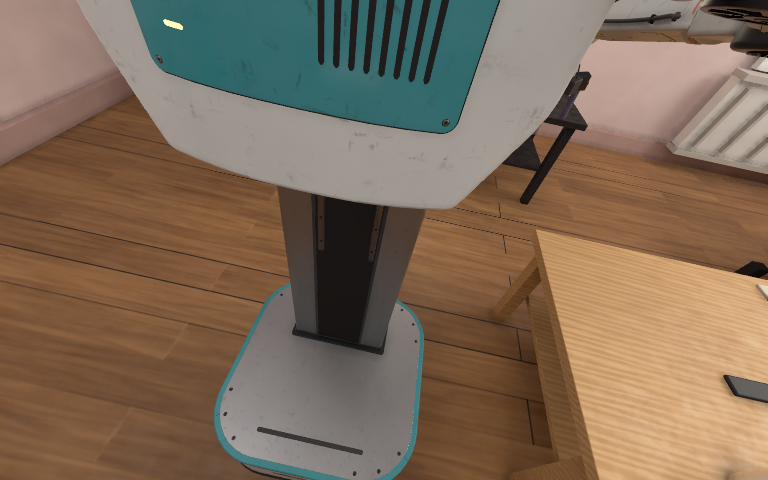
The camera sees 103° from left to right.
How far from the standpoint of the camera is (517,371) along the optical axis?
45.65 inches

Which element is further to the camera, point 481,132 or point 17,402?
point 17,402

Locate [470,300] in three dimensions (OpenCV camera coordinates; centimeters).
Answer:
(38.1, 26.7, 134.7)

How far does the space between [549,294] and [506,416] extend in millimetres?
493

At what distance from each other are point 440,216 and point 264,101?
1562 mm

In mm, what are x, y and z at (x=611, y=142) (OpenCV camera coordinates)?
(1878, -805, 2525)

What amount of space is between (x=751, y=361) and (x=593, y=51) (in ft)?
7.21

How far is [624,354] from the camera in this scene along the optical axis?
74.6 centimetres

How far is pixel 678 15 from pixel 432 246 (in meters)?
1.15

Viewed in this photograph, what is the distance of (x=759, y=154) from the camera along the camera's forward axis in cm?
229.4

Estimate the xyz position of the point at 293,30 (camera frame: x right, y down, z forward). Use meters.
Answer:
(-0.045, -0.105, 0.153)

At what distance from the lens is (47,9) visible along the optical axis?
1583 mm

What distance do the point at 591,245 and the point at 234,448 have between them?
115.1 cm

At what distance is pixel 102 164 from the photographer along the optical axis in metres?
1.59

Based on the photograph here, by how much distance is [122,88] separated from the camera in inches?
79.20

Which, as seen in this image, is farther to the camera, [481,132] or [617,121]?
[617,121]

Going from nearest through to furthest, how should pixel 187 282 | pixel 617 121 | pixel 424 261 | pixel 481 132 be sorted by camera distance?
pixel 481 132 < pixel 187 282 < pixel 424 261 < pixel 617 121

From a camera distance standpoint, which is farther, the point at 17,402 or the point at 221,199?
the point at 221,199

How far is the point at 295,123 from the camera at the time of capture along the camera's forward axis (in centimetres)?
19.0

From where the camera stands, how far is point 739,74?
199.9cm

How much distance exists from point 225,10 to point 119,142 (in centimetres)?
216.8

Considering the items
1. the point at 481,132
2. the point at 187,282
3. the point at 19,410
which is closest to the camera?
the point at 481,132

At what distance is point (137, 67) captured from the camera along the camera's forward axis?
0.20 metres
